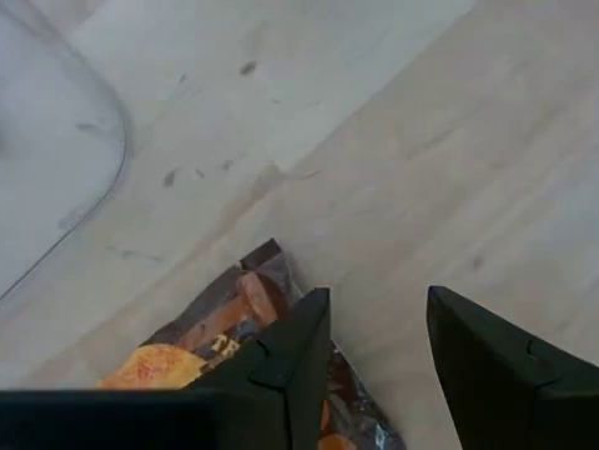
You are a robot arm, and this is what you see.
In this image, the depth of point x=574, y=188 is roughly 12.3 cm.
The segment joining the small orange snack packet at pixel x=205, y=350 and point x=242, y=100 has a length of 8.2 cm.
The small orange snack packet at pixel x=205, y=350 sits 12.0 cm from the camera.
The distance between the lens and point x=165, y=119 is 14.3 cm.
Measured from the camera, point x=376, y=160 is 13.2 cm away.
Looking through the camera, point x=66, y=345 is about 14.1 cm away.
